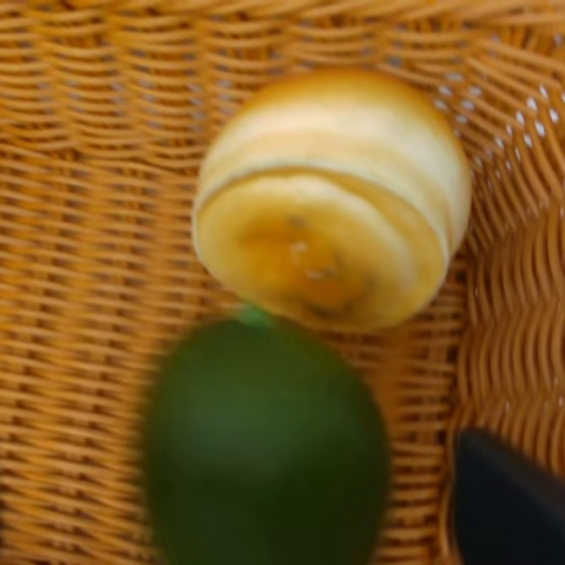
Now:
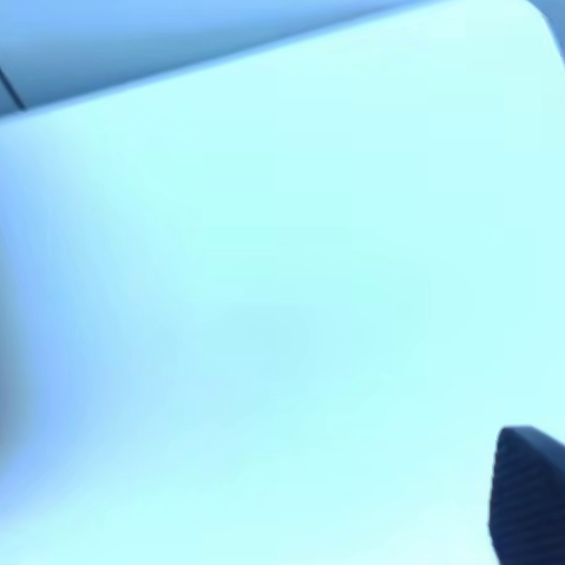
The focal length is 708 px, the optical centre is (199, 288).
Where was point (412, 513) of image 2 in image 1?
out of view
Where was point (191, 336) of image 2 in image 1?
out of view
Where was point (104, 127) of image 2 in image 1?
out of view
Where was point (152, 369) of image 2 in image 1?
out of view
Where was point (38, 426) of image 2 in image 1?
out of view
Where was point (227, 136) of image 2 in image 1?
out of view
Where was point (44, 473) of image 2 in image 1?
out of view
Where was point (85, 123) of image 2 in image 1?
out of view
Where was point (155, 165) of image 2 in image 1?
out of view
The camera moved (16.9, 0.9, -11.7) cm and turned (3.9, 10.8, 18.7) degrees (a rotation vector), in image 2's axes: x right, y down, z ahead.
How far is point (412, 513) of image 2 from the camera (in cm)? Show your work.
Match in image 1: out of view, so can't triangulate
Depth by eye ≈ 31.7 cm
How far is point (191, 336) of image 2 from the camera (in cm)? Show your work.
Match in image 1: out of view, so can't triangulate
Depth by eye ≈ 34.0 cm
